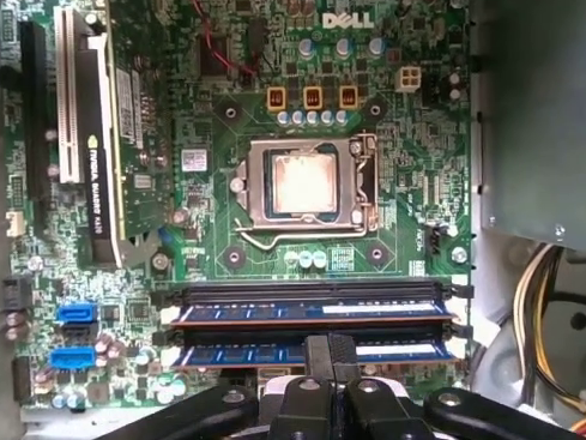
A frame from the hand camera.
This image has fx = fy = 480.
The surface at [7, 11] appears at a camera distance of 240 mm.
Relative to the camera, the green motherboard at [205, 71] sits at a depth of 243 mm.
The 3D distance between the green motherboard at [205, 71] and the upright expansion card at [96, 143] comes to 87 mm.
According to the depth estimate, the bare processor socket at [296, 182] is 243 mm from the camera.
